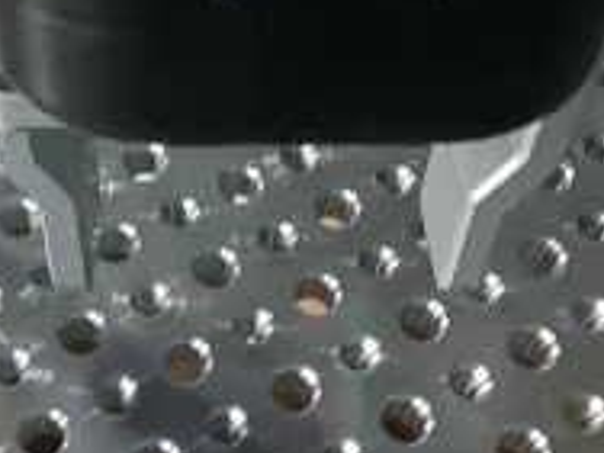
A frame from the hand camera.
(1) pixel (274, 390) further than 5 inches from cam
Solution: yes
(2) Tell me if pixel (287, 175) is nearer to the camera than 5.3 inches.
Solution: no
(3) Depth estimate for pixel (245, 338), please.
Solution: 7.1 inches
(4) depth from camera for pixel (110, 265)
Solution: 7.2 inches
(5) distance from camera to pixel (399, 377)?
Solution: 7.0 inches
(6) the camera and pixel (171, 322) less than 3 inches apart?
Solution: no
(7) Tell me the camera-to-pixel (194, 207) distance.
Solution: 7.6 inches
